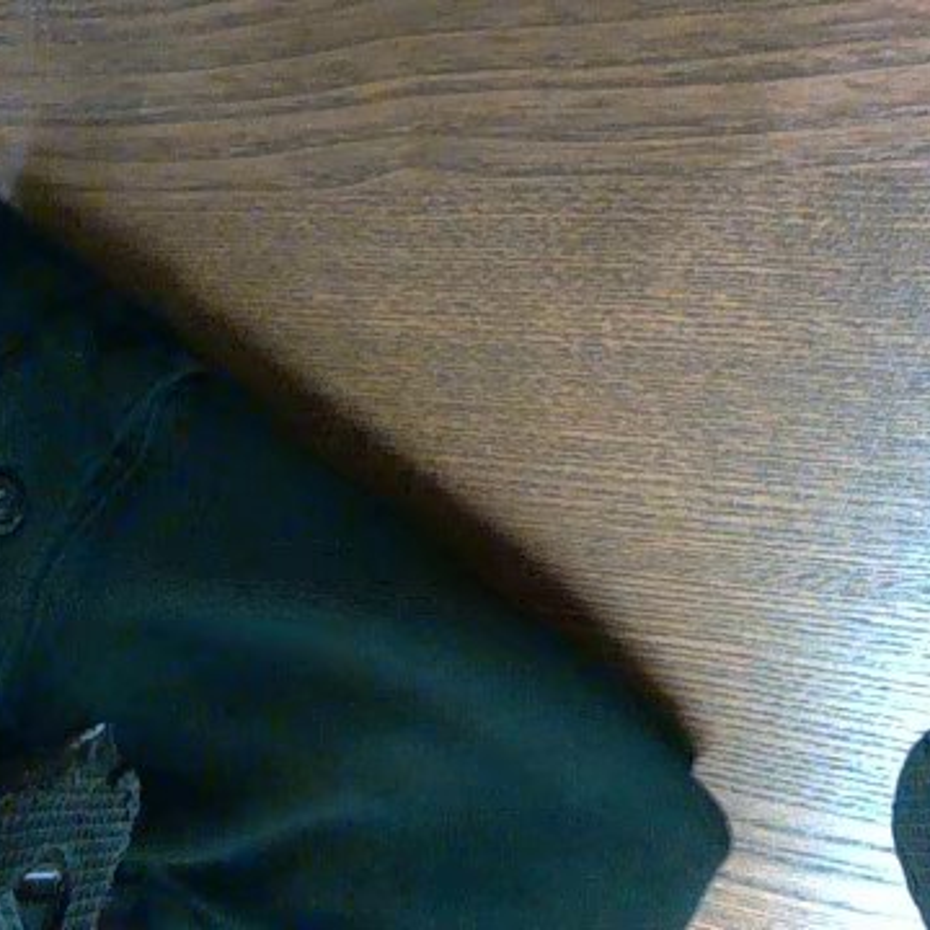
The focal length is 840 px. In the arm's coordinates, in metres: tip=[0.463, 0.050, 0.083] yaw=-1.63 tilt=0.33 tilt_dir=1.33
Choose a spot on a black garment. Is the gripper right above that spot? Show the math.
Black garment: pixel (58, 556)
Spot straight below the gripper: (651, 480)
Error right in the image ≈ -0.111 m
Error up in the image ≈ -0.013 m
Image right, in the arm's axes = (cos(yaw), sin(yaw)) = (cos(-1.63), sin(-1.63)) = (-0.059, -0.998)
Image up, in the arm's axes = (-sin(yaw), cos(yaw)) = (0.998, -0.059)
Move = error right · image right + error up · image up = -0.111 · (-0.059, -0.998) + (-0.013) · (0.998, -0.059) = (-0.006, 0.112) m
Target = tip + move = (0.463, 0.050) + (-0.006, 0.112) = (0.457, 0.162) m
Length of the move = √((-0.006)² + 0.112²) = 0.112 m
Lined up (within 0.02 m)? 0.112 ≥ 0.02, so no
